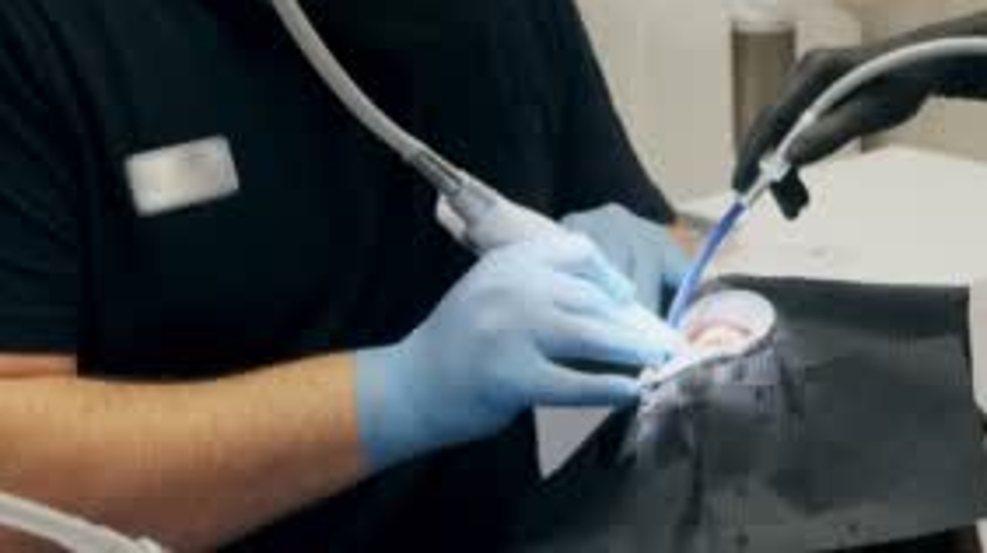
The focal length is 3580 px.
- I'm about to grab the blue latex glove @ (509,351). How wide is it?
- Roughly 0.09m.
- Next, the distance between the white dental hose @ (442,173) and the blue latex glove @ (509,351).
- That's roughly 0.15m.
